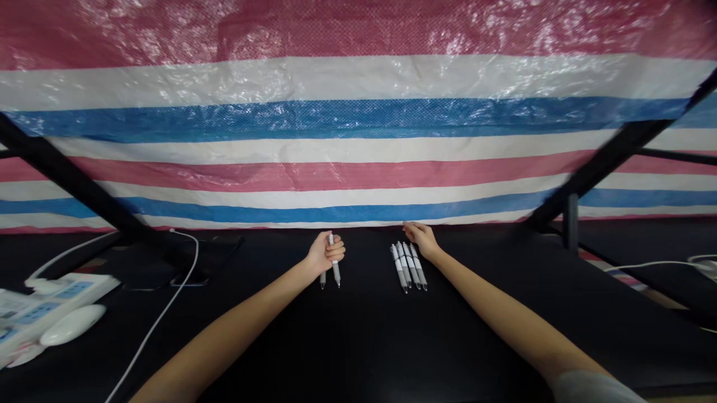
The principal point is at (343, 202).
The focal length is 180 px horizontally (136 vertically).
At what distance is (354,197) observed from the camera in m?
0.384

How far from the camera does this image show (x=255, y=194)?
14.33 inches

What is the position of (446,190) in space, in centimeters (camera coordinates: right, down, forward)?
(22.6, -3.5, 38.8)

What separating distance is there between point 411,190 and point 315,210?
0.720 feet

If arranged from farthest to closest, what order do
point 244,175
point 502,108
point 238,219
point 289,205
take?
point 238,219 > point 289,205 > point 244,175 > point 502,108

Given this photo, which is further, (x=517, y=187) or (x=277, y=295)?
(x=517, y=187)

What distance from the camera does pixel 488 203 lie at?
443 millimetres

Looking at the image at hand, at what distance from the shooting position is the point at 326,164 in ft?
1.106

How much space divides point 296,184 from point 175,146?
23.4cm

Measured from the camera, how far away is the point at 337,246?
1.245ft

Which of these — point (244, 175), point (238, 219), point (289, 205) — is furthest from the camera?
point (238, 219)

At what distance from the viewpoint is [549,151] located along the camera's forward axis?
349mm

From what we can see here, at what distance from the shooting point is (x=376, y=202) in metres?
0.398

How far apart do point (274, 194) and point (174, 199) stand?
23.5 centimetres

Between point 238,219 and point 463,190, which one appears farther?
point 238,219

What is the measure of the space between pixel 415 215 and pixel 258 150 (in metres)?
0.394

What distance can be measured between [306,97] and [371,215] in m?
0.329

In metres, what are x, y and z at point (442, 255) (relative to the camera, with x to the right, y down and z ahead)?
(0.206, 0.149, 0.371)

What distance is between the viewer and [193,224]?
477mm

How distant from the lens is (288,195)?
368 mm

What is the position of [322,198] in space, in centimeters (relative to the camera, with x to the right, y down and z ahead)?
(-4.7, -1.1, 38.1)

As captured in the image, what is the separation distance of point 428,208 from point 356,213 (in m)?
0.174

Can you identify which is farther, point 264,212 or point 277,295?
point 264,212
